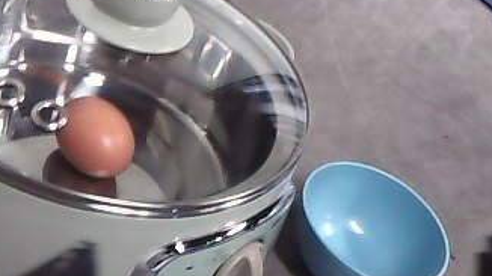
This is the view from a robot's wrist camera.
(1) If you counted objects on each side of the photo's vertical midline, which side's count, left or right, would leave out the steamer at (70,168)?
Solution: right
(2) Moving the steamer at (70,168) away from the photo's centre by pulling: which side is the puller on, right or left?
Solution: left
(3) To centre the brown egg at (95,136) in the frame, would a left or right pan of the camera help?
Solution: left
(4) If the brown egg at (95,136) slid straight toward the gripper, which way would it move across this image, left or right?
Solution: right
